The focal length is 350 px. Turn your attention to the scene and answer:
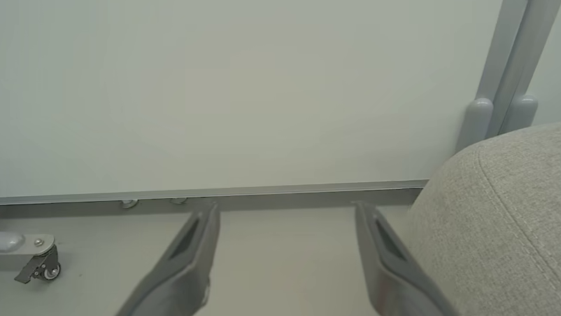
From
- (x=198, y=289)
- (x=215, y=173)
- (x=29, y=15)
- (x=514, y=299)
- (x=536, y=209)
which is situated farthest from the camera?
(x=215, y=173)

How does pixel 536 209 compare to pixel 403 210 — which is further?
pixel 403 210

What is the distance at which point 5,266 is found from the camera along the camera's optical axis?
0.63m

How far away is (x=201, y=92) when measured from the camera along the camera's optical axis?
0.54 m

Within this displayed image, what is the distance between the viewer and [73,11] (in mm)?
473

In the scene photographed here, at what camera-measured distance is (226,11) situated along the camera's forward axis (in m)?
0.47

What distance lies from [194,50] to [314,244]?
1.250 feet

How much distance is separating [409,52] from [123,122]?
0.46 metres

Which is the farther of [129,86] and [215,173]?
[215,173]

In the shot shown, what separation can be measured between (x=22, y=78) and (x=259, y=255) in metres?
0.48

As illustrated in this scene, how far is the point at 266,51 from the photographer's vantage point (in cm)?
50.3

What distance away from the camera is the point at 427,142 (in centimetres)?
58.2

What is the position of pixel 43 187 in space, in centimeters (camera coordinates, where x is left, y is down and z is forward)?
(46.8, 5.8, 65.7)

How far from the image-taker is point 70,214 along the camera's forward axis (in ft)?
2.43

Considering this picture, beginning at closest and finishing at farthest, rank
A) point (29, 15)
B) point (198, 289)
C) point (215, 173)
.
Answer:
1. point (198, 289)
2. point (29, 15)
3. point (215, 173)

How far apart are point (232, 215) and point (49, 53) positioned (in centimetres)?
41.5

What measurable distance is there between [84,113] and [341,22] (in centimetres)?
42.9

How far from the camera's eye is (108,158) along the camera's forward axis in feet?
2.01

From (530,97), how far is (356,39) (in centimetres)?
28.7

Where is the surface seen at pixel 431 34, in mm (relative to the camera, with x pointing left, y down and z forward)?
(-208, -169, 484)

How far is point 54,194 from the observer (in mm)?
668

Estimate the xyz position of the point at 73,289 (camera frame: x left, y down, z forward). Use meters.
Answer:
(0.366, 0.232, 0.576)

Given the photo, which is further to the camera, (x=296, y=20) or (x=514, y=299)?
(x=296, y=20)
